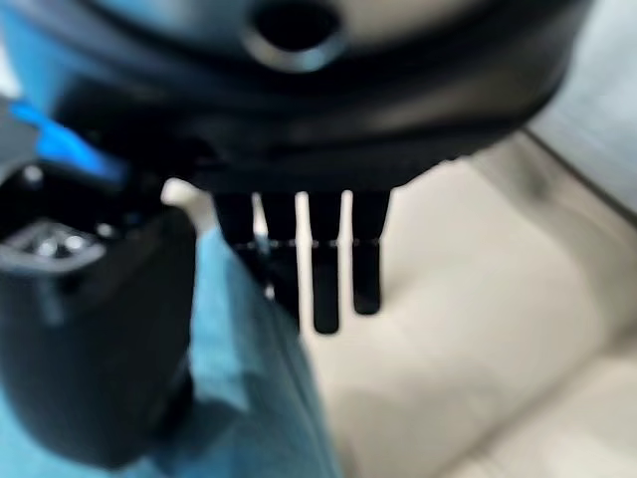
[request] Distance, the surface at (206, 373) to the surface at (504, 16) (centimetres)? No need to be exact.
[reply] 11 centimeters
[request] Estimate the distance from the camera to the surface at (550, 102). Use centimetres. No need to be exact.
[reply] 6 centimeters
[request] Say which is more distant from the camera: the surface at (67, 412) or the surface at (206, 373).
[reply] the surface at (206, 373)
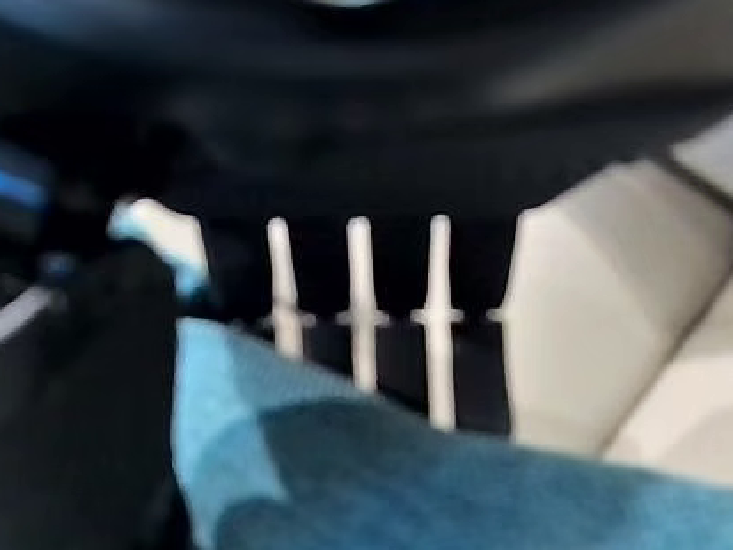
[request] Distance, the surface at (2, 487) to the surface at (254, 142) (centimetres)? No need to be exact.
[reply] 5 centimeters
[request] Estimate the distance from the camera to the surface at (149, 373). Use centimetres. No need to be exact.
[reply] 8 centimeters
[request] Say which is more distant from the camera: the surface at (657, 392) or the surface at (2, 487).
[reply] the surface at (657, 392)
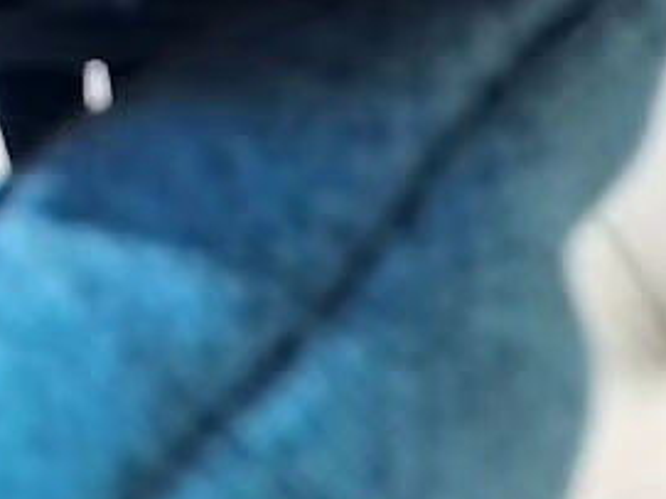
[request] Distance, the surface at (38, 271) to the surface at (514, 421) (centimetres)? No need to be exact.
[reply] 4 centimeters
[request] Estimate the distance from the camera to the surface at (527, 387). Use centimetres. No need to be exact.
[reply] 7 centimeters
